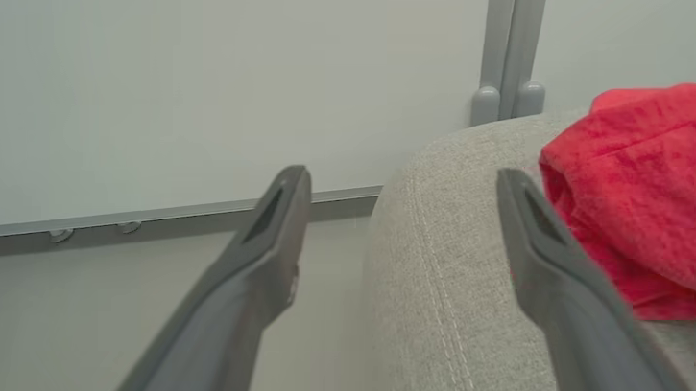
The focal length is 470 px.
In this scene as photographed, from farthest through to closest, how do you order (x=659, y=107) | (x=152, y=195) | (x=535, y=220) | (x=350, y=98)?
(x=152, y=195) > (x=350, y=98) > (x=659, y=107) > (x=535, y=220)

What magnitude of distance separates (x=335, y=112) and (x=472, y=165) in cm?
33.6

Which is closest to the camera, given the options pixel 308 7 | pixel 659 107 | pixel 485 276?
pixel 659 107

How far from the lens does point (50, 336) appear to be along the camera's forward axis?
26.05 inches

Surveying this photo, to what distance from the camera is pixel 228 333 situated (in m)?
0.07

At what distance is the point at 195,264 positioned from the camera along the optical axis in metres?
0.74

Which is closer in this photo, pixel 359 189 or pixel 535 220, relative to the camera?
pixel 535 220

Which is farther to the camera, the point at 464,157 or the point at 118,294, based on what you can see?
the point at 118,294

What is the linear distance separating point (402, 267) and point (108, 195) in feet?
1.77

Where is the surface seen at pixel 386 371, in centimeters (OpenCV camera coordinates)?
(2.3, 10.4, 29.1)

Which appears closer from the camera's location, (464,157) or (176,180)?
(464,157)

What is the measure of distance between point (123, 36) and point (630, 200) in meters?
0.55

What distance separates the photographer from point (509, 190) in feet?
0.32

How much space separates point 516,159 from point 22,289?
28.74 inches

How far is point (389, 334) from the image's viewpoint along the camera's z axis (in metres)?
0.30

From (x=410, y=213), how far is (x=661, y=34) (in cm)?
51.7

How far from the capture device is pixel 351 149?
677 mm

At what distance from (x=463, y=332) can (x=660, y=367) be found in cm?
19.2

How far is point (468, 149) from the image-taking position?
34.8 centimetres

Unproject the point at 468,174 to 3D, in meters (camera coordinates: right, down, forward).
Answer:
(0.084, -0.014, 0.322)

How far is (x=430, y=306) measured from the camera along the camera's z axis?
0.27 meters

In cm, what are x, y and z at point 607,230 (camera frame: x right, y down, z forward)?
(11.9, 1.6, 21.0)

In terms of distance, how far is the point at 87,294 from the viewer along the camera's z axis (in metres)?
0.71
